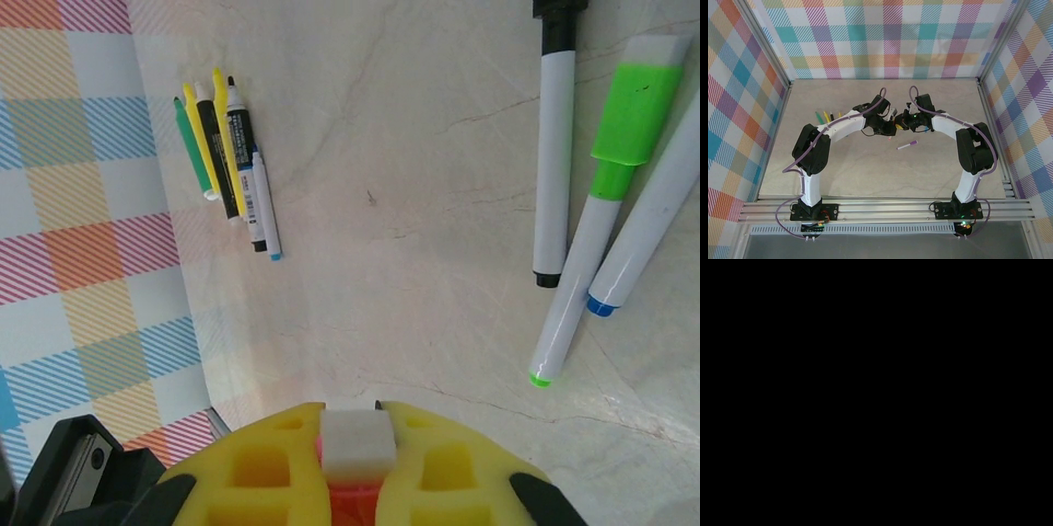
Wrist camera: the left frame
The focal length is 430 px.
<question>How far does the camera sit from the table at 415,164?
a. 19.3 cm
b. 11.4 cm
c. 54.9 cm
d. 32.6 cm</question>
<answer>a. 19.3 cm</answer>
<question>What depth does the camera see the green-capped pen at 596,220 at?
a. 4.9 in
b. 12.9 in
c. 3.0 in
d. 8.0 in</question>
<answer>a. 4.9 in</answer>
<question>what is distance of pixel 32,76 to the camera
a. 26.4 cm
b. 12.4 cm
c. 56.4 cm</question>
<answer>c. 56.4 cm</answer>
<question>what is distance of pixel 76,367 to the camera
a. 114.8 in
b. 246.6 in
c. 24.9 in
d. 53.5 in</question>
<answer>c. 24.9 in</answer>
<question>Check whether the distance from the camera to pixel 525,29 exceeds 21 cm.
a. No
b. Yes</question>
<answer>a. No</answer>
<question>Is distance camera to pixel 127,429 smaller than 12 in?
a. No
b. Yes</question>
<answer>a. No</answer>
